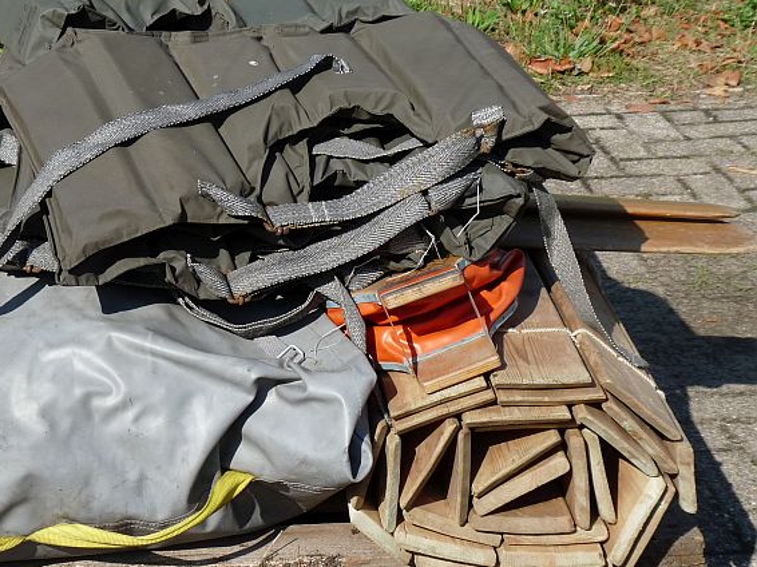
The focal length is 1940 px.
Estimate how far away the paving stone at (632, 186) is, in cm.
412.0
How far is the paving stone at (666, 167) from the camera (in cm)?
422.6
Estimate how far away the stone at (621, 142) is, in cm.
436.2
